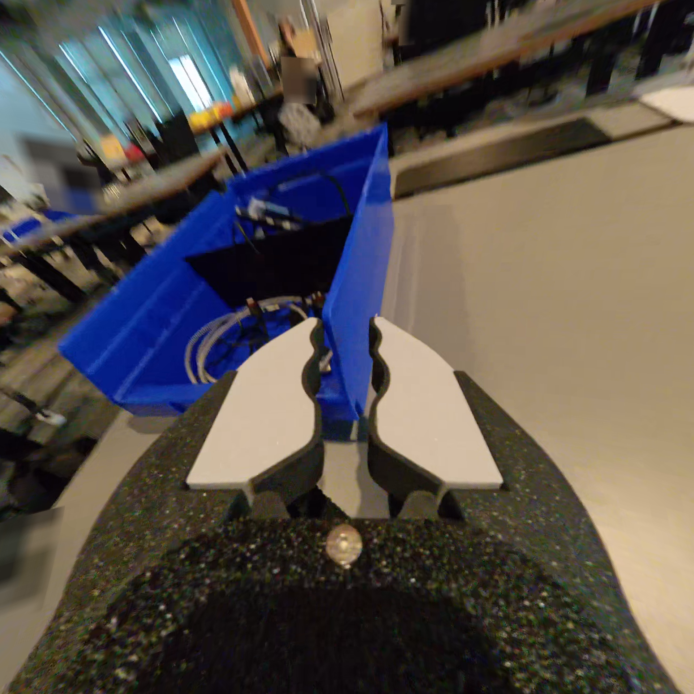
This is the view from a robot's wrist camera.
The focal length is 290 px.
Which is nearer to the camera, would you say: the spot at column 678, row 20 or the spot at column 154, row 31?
The spot at column 678, row 20
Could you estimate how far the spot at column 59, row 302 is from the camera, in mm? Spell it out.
Three thousand three hundred thirty-five millimetres
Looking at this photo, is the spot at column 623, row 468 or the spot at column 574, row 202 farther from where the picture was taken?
The spot at column 574, row 202
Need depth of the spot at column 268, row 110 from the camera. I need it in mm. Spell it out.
Three thousand five hundred twelve millimetres
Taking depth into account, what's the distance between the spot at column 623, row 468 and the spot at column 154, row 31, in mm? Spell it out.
Seven thousand nine hundred fifty-six millimetres
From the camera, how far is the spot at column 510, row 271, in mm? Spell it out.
Two hundred fifty-three millimetres
